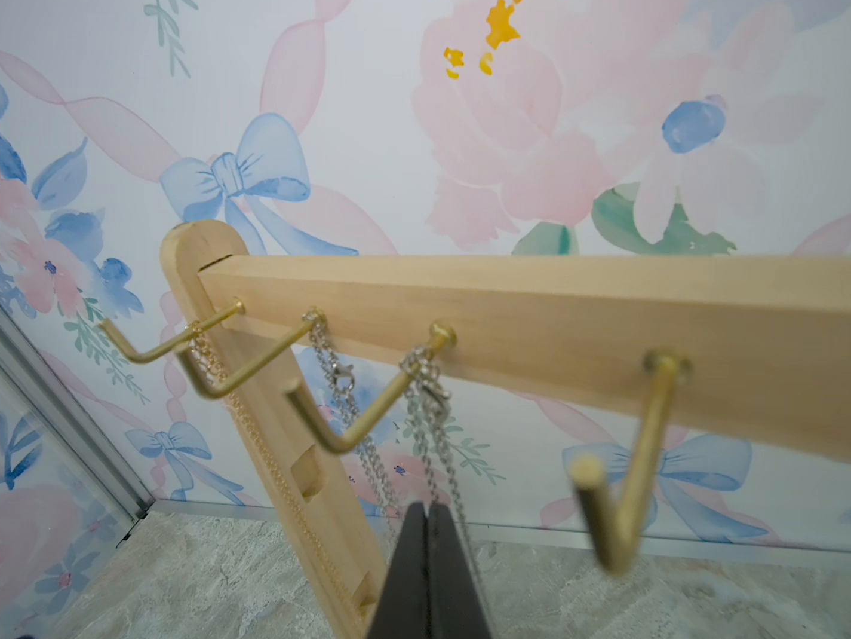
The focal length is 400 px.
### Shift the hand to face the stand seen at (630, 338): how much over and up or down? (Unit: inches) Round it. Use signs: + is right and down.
[1, -2]

